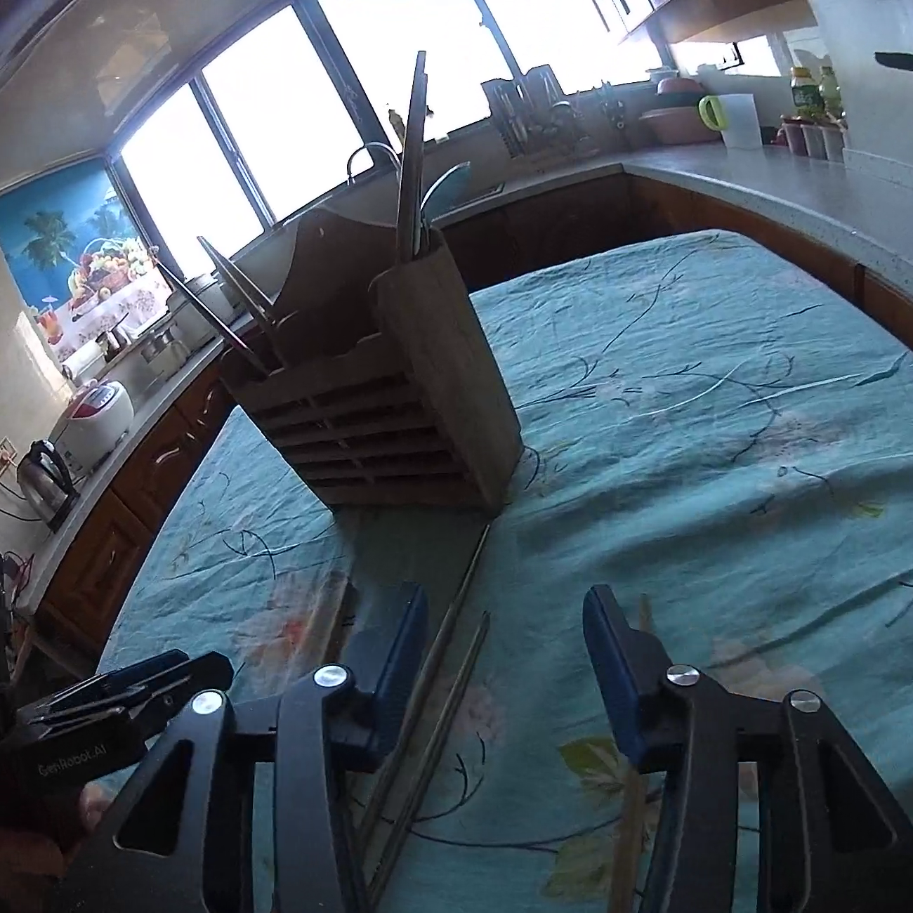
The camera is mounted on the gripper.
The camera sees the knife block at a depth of 0.189 m.
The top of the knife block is 0.160 m above the table.
